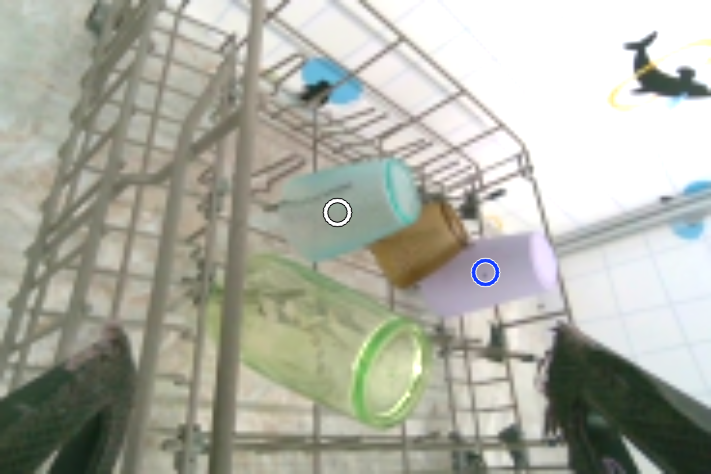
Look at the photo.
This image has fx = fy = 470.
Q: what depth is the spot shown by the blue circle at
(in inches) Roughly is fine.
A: Approx. 19 in
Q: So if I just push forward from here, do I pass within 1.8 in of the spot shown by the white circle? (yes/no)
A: No
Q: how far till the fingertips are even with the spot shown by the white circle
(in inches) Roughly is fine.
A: Approx. 10 in
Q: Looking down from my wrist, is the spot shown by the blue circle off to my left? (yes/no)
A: No
